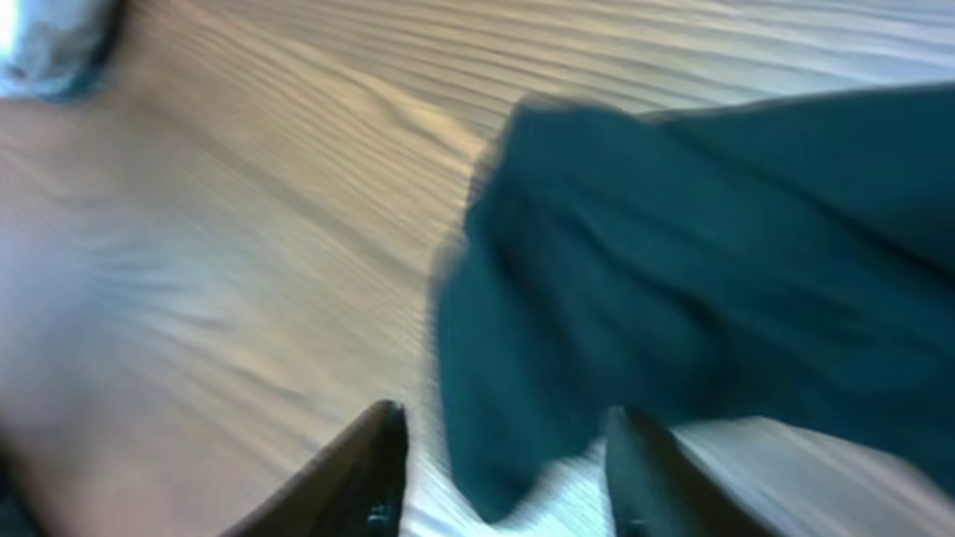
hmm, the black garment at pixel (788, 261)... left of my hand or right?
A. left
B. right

B. right

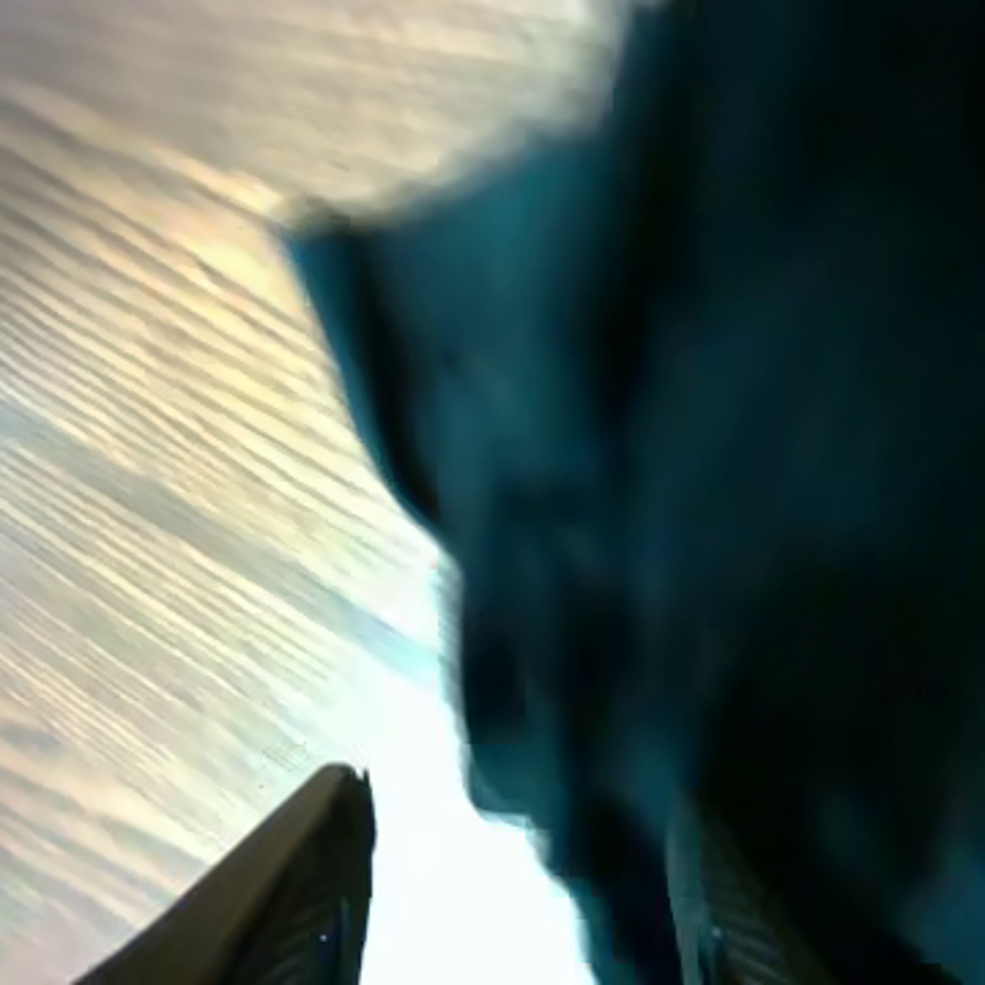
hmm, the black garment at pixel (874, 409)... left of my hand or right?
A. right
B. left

A. right

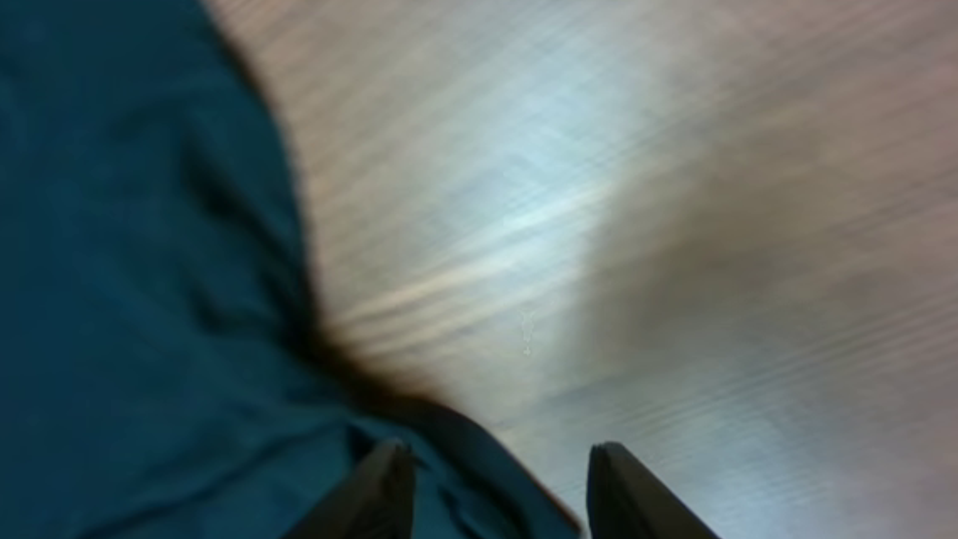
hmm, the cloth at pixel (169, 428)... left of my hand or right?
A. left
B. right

A. left

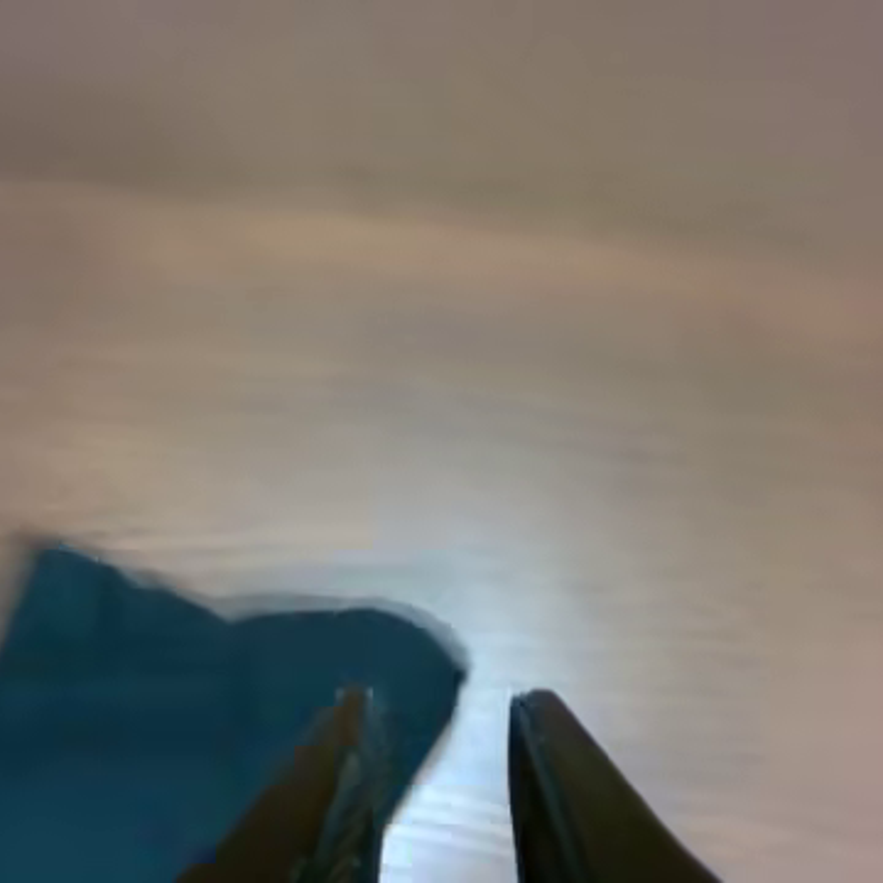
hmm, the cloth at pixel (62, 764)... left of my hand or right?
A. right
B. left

B. left

